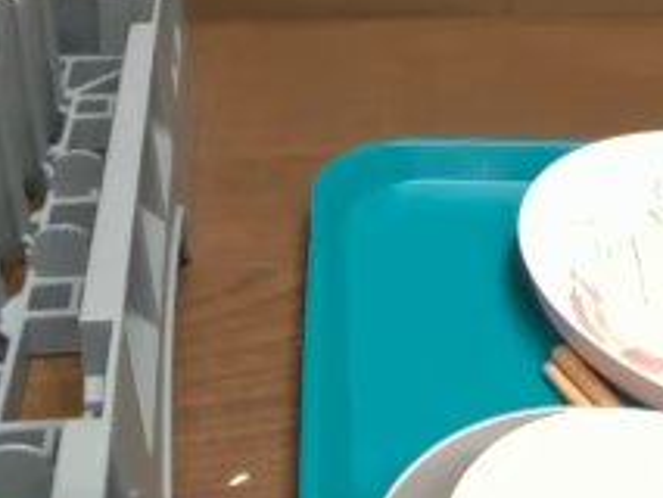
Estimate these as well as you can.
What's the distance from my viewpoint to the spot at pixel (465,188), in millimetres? The camera is 450 millimetres from the spot at pixel (465,188).
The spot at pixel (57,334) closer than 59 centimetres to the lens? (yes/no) Yes.
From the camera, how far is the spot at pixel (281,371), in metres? Roughly 0.356 metres from the viewpoint.
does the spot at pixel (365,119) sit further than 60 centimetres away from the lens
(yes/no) No.
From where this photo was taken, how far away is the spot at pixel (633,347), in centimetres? Approximately 34.7 centimetres.
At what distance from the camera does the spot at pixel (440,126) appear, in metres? Depth: 0.503 metres.
